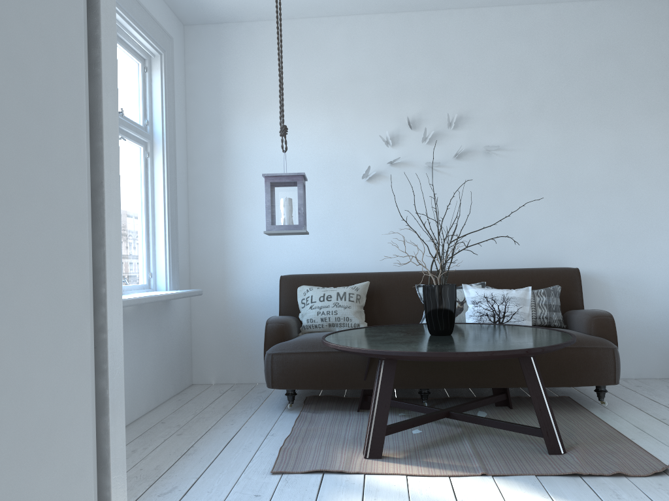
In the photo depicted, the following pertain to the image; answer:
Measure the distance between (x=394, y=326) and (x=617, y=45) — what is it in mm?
2721

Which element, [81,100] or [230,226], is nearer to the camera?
[81,100]

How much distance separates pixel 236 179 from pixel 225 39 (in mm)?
1102

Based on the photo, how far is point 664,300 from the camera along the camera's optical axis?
13.9 ft

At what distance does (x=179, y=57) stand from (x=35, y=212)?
424 cm

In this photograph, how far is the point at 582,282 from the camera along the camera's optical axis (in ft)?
14.1

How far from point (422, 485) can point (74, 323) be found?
1.97 m

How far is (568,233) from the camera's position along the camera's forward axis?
430 centimetres

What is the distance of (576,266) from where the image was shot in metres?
4.29

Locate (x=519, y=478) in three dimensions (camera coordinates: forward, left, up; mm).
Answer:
(2342, -746, -880)

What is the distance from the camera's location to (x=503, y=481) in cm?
232

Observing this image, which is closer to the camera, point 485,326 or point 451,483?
point 451,483

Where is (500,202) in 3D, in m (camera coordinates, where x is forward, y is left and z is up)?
(4.34, -1.25, 0.44)

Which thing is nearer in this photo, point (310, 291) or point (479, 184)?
point (310, 291)

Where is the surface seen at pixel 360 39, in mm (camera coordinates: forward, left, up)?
(4432, -197, 1698)

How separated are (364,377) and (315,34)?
2670 millimetres

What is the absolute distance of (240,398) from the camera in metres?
3.94

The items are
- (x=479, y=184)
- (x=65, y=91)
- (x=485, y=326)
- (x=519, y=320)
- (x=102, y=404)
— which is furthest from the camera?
(x=479, y=184)

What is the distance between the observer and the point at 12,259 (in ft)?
1.72

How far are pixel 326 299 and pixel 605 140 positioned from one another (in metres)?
2.38

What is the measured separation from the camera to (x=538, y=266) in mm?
4311

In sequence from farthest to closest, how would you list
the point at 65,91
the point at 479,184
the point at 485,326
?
the point at 479,184, the point at 485,326, the point at 65,91

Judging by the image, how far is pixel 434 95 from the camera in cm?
439
